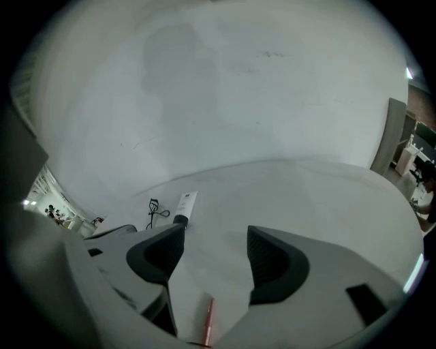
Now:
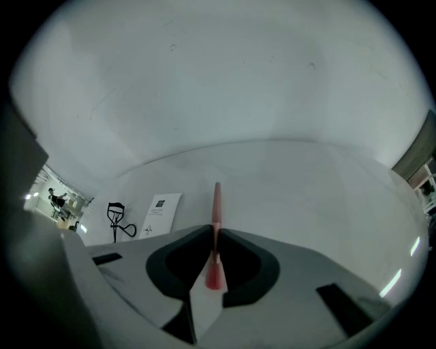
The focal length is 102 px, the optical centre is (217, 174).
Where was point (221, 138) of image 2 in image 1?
[218, 165]
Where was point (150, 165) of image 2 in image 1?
[176, 181]
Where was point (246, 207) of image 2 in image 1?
[230, 192]
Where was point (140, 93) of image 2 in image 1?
[178, 141]
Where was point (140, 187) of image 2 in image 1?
[171, 192]
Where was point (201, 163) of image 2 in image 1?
[208, 177]
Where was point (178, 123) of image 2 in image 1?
[196, 157]
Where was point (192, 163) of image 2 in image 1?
[203, 178]
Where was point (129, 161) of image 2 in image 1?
[159, 179]
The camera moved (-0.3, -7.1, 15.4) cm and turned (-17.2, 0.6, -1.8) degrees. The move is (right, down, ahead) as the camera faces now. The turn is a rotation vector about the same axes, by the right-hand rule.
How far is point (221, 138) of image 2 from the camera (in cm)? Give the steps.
Same point in image 1: (218, 165)
Lens distortion: small
Corrected for the turn = (218, 165) rotated by (17.2, -0.6, 1.8) degrees = (218, 132)
Parallax in y = 132 − 138 = -6 px, too small to triangulate
Depth ≈ 18.4 cm
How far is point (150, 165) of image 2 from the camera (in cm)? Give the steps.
Same point in image 1: (176, 181)
Lens distortion: too large to triangulate
Depth ≈ 22.0 cm
